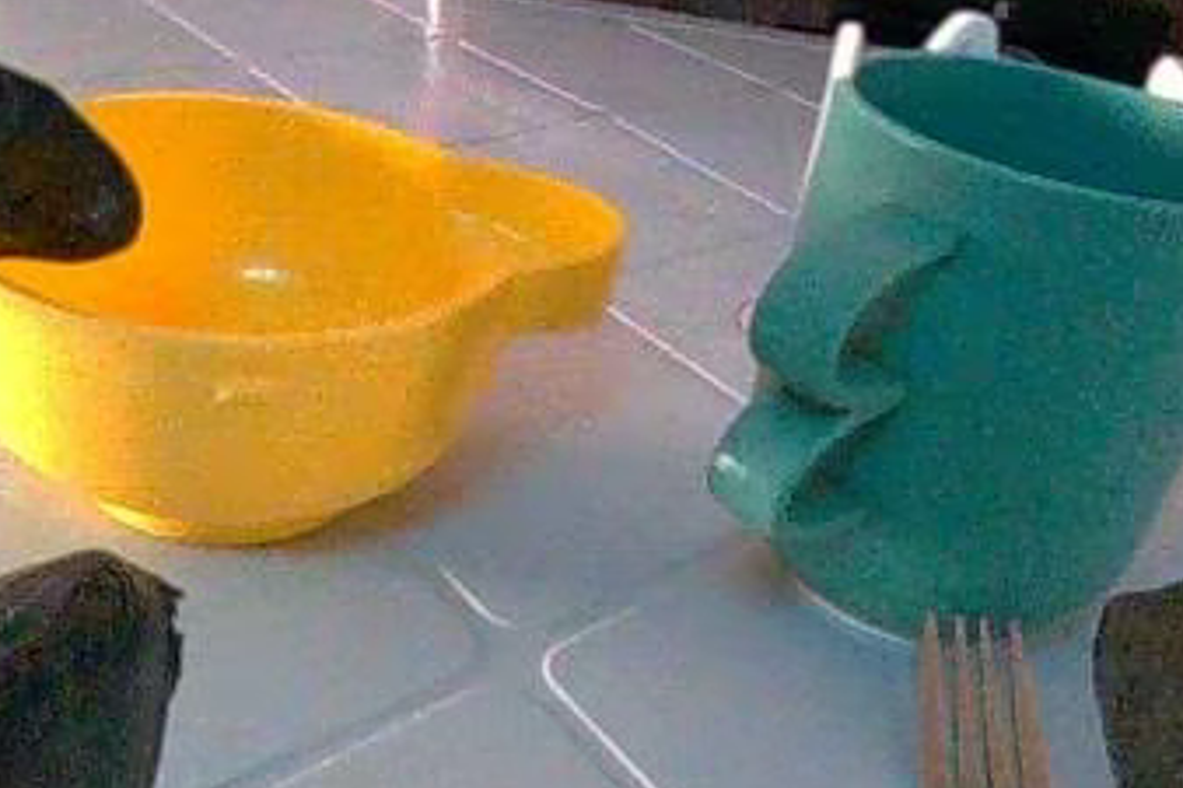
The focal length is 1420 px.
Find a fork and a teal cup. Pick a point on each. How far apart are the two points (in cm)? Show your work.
Fork: pixel (985, 758), depth ~ 23.3 cm
Teal cup: pixel (1006, 306), depth ~ 21.7 cm
Difference in the image plane ~ 7.2 cm
Depth difference = 23.3 - 21.7 = 1.6 cm
Straight-line distance = sqrt(difference in the image plane**2 + depth difference**2) = sqrt(7.2**2 + 1.6**2) = 7.4 cm
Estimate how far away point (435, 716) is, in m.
0.231
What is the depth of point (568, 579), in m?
0.268
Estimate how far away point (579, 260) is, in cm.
24.5
